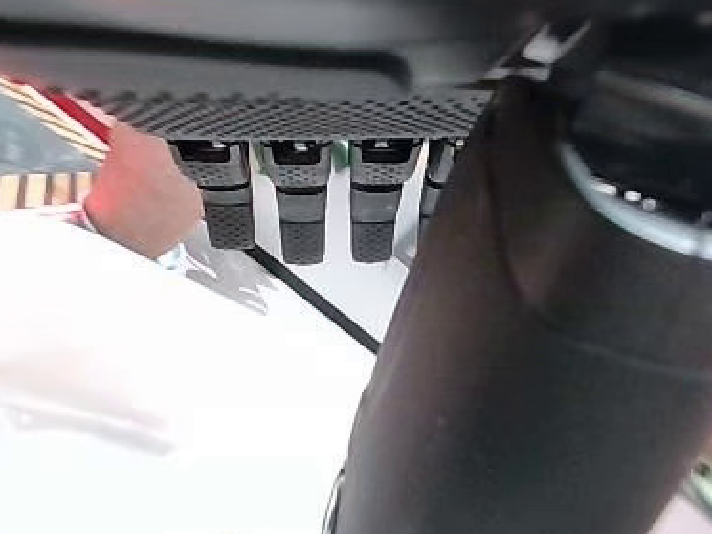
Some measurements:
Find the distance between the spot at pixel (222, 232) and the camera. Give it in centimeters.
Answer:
17.5 centimeters.
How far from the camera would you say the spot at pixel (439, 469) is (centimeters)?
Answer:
Roughly 7.1 centimeters from the viewpoint.
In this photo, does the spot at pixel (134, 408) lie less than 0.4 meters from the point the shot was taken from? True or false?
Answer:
true
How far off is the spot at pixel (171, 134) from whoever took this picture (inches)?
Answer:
Close to 3.9 inches.
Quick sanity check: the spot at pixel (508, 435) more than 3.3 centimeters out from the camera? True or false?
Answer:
true
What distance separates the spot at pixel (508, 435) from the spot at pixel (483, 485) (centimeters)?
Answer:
About 0.9 centimeters, straight-line.
